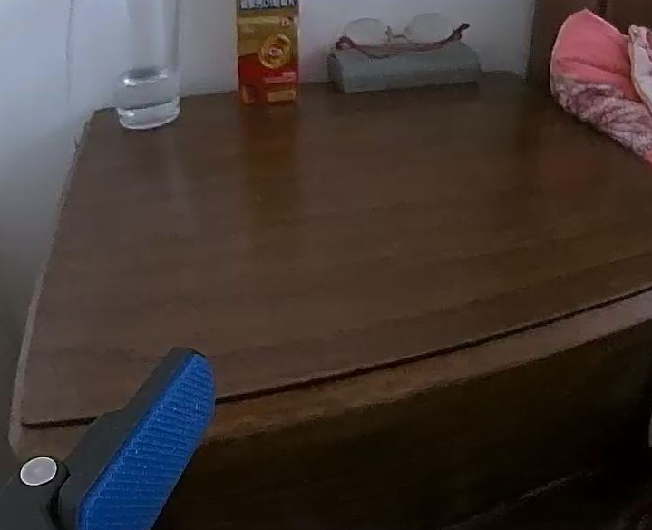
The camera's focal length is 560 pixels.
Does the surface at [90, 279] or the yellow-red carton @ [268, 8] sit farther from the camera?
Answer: The yellow-red carton @ [268, 8] is the more distant one.
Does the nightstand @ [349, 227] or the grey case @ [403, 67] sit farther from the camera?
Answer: The grey case is the more distant one.
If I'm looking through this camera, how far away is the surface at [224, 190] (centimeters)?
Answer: Somewhere near 38.9cm.
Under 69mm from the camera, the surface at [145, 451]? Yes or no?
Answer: No.
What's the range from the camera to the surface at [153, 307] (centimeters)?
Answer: About 29.2cm from the camera.
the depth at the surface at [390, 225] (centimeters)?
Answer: It's about 34.9cm away.
